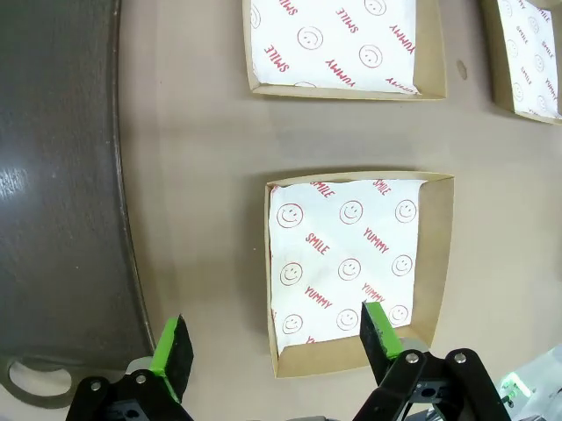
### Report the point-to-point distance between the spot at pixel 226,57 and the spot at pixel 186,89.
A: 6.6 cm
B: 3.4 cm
B

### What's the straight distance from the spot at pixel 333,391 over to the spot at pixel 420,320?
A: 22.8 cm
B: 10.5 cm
B

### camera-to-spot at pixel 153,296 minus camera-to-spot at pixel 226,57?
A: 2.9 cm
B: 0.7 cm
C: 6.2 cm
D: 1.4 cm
A

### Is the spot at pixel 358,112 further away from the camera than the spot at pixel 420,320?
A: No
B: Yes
A

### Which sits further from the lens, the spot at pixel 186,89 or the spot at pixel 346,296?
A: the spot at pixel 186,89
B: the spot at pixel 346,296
B

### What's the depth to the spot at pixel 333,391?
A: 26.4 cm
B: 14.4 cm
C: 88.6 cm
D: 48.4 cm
A

